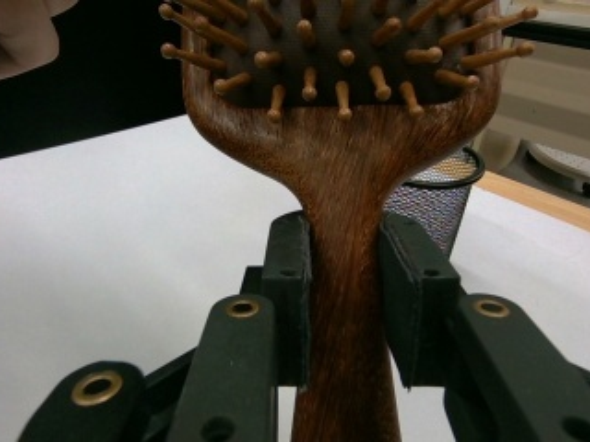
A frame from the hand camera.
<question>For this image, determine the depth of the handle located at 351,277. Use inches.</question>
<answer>3.6 inches</answer>
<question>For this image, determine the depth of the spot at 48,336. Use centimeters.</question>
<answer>26.3 centimeters</answer>
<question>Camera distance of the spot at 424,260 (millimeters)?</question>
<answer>78 millimeters</answer>
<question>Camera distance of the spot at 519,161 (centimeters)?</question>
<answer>189.6 centimeters</answer>
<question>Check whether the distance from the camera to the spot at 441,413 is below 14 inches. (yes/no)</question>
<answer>yes</answer>
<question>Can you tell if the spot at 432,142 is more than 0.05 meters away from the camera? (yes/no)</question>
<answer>yes</answer>
